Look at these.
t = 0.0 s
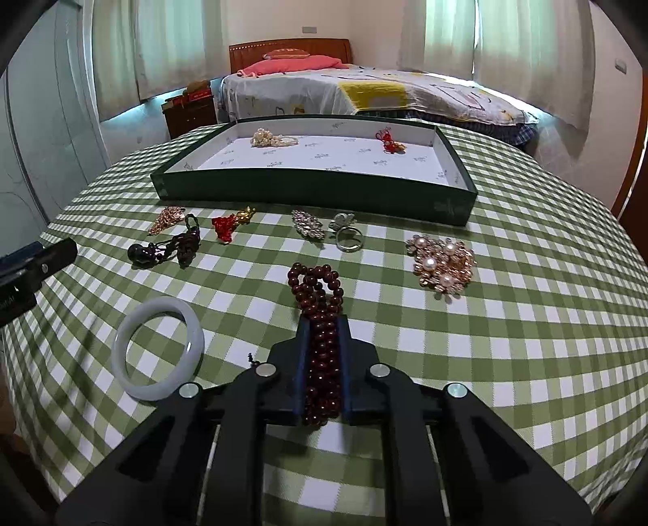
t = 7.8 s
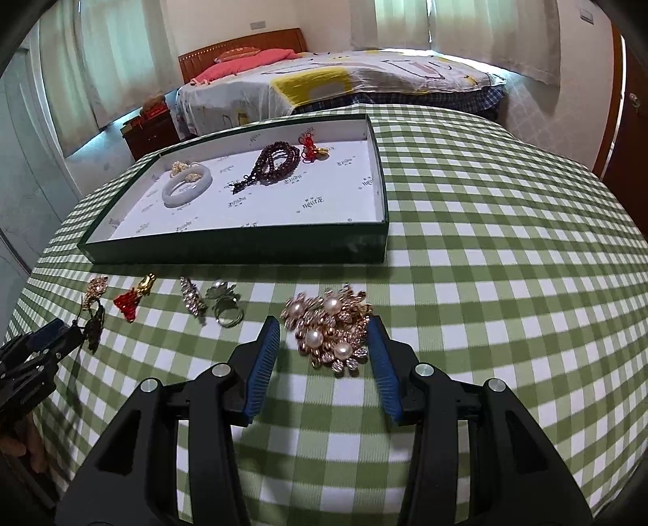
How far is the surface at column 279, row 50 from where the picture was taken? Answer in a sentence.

From the viewpoint of this photo, the surface at column 279, row 50 is 161.0 cm away.

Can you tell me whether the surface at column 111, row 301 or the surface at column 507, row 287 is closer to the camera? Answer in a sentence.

When the surface at column 111, row 301 and the surface at column 507, row 287 are compared by distance to the camera, the closer is the surface at column 507, row 287.

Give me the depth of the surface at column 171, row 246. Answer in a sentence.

The camera is separated from the surface at column 171, row 246 by 16.4 cm.

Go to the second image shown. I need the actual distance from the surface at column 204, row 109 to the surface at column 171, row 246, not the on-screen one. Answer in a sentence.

Measured point to point, the surface at column 204, row 109 and the surface at column 171, row 246 are 121.2 cm apart.

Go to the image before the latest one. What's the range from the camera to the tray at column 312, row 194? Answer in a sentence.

Along the camera's viewing axis, the tray at column 312, row 194 is 20.5 cm out.

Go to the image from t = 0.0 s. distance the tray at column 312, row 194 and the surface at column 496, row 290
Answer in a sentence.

The surface at column 496, row 290 lies at a distance from the tray at column 312, row 194 of about 16.3 cm.

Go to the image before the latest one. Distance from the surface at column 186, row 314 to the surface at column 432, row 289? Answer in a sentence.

The surface at column 432, row 289 and the surface at column 186, row 314 sit about 15.2 cm from each other.

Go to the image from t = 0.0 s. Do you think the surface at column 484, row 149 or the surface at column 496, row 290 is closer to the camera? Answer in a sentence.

Depth-wise, of the surface at column 484, row 149 and the surface at column 496, row 290, the nearer is the surface at column 496, row 290.

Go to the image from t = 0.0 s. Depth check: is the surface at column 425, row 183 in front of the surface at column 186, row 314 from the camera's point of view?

No.

